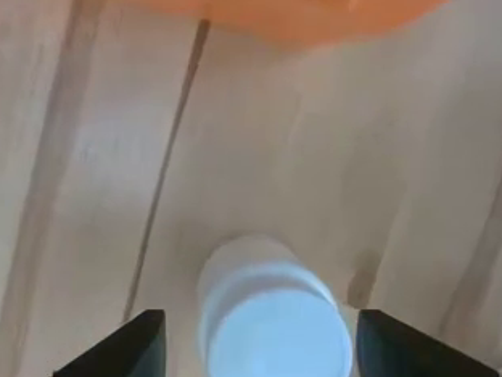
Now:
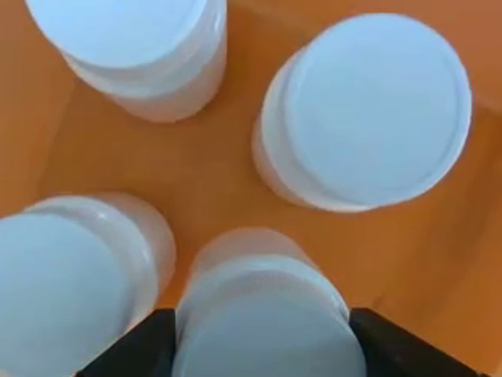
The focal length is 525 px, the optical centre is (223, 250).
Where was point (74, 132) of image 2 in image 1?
out of view
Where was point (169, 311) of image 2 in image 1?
on the gripper
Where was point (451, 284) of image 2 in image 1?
out of view
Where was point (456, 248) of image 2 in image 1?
out of view
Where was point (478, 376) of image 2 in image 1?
on the gripper
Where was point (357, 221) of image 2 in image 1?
out of view
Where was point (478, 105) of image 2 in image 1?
out of view
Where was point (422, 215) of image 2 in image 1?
out of view
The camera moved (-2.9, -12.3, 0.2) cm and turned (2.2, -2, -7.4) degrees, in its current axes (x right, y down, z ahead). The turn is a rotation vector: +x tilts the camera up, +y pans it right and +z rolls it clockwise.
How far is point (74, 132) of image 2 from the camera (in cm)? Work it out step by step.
Match in image 1: out of view, so can't triangulate
Estimated depth ≈ 16.8 cm
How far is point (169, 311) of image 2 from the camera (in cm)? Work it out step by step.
Match in image 1: it moves with the camera, so can't triangulate
Estimated depth ≈ 10.5 cm
